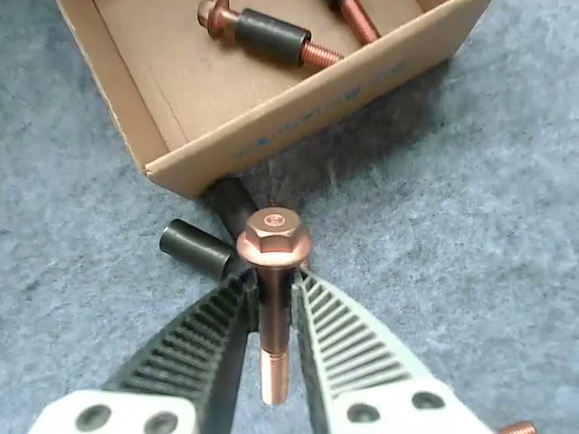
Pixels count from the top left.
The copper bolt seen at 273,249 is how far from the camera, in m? 0.108 m
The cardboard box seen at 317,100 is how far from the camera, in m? 0.166 m
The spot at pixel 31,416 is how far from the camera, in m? 0.204 m
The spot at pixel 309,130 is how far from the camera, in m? 0.197 m
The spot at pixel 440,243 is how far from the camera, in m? 0.193 m
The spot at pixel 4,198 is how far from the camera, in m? 0.222 m
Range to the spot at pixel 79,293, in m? 0.210 m
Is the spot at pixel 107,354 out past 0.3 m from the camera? no
